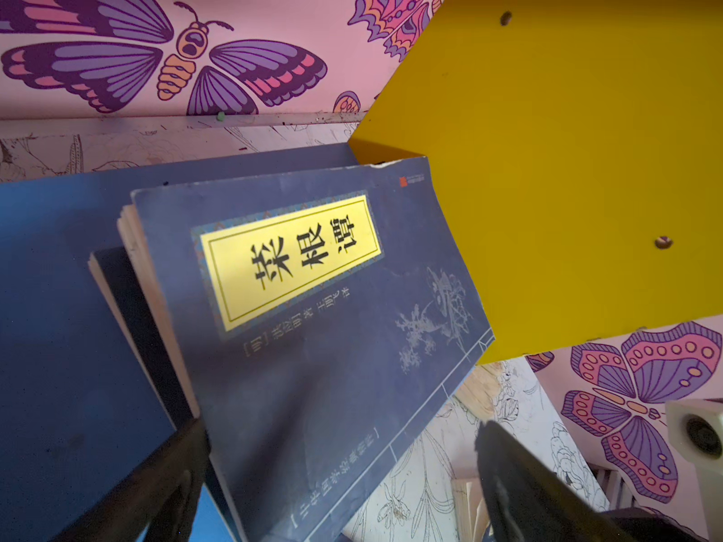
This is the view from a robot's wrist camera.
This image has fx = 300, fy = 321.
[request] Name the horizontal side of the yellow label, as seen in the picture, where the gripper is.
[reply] right
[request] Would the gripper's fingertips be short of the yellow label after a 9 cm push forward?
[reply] No.
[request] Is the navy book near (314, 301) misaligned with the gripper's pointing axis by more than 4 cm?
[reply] No.
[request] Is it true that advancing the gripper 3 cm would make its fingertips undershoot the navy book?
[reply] Yes.
